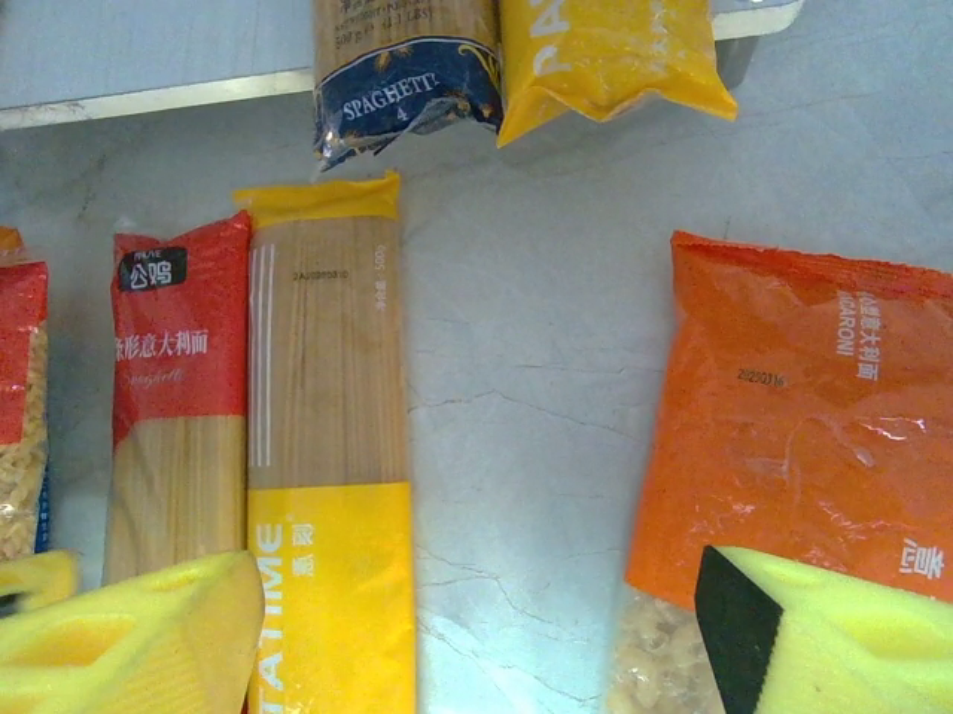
Sliding the yellow pack straight sideways out of the frame, which way is the shorter trip, left or right?
Left

To push the yellow pack off the farther of the photo's left and right edges, which side of it do I poke, left or right?
Left

For the quickest grab of the orange bag at (804, 446), should the gripper parked at the right or left edge of the picture be used?
Right

To drag the orange bag at (804, 446) away from the centre of the photo, which way should it be pulled, right or left?
Right

